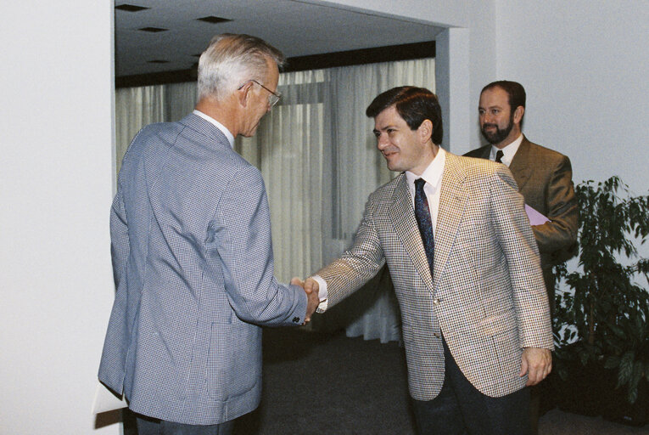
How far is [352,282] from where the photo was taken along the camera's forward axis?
2865mm

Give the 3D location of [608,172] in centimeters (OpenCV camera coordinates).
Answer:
(214, -34, 518)

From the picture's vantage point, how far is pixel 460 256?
8.15 ft

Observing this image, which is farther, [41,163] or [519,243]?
[41,163]

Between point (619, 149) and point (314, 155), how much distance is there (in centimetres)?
343

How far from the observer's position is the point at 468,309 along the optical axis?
8.14 ft

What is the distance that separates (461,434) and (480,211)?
0.87 metres

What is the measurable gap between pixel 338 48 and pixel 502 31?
1725 mm

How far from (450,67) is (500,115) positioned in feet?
5.25

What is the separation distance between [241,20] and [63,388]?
3.16m

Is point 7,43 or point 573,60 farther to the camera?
point 573,60

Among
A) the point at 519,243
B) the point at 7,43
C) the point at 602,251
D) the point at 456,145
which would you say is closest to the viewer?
the point at 519,243

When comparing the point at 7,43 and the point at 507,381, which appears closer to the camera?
the point at 507,381

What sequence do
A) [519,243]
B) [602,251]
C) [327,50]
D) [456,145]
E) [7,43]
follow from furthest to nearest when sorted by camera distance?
[327,50]
[456,145]
[602,251]
[7,43]
[519,243]

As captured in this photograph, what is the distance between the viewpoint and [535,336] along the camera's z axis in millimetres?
2477

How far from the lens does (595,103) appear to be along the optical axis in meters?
5.24

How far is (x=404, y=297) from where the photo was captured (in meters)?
2.64

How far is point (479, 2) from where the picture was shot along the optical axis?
567 centimetres

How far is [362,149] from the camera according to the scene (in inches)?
284

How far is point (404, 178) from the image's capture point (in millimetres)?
2771

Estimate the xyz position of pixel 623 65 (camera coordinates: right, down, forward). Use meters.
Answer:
(2.21, -1.12, 5.08)

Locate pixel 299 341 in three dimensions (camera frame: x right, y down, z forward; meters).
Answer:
(-0.26, 1.28, 7.10)

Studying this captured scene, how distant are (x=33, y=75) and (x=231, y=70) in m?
1.54
